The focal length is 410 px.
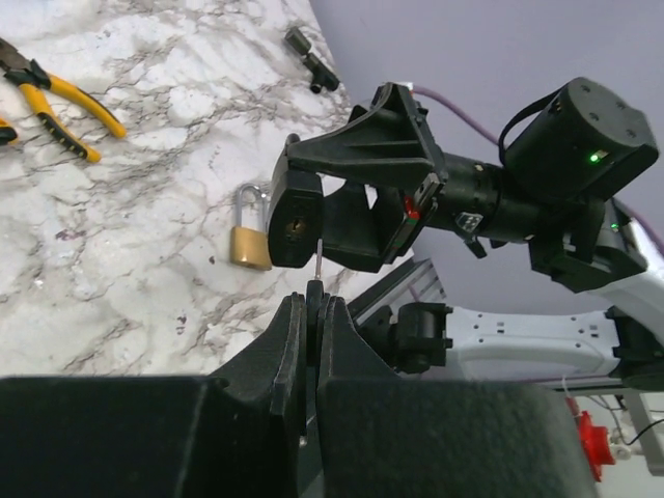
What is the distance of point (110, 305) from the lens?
37.5 centimetres

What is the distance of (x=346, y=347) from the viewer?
0.308 feet

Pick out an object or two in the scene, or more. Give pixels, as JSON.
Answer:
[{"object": "key", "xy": [317, 263]}]

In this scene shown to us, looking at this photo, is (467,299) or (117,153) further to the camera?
(467,299)

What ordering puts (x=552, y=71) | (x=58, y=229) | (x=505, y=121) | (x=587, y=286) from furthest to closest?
(x=505, y=121)
(x=552, y=71)
(x=58, y=229)
(x=587, y=286)

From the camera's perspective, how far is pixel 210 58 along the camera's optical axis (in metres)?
0.552

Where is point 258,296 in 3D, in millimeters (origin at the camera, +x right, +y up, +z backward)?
(-95, -52, -507)

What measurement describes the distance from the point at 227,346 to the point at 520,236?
322 millimetres

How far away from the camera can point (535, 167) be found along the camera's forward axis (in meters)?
0.261

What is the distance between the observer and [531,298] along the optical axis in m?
0.776

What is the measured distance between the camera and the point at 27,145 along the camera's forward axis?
35.8cm

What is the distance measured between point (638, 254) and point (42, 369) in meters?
0.485

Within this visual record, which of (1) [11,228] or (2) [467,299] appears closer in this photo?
(1) [11,228]

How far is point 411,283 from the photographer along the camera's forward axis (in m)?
0.791

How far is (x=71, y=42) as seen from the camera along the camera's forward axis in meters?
0.413

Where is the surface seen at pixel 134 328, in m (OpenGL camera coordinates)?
(-0.192, -0.071, -0.385)

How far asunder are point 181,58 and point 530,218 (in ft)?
1.514

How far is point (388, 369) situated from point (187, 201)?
0.433 meters
